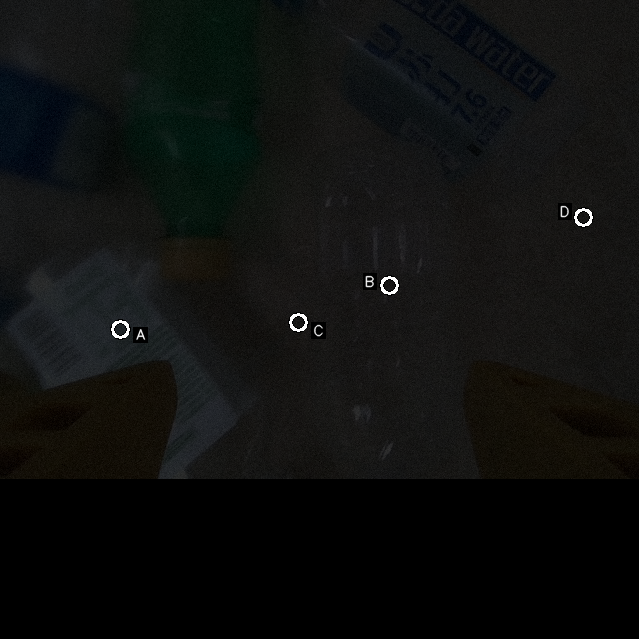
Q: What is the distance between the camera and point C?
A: 204 mm.
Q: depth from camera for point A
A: 162 mm.
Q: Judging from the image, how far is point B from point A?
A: 113 mm.
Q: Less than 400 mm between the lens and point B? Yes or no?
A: Yes.
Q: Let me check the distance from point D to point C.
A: 165 mm.
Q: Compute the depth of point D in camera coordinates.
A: 213 mm.
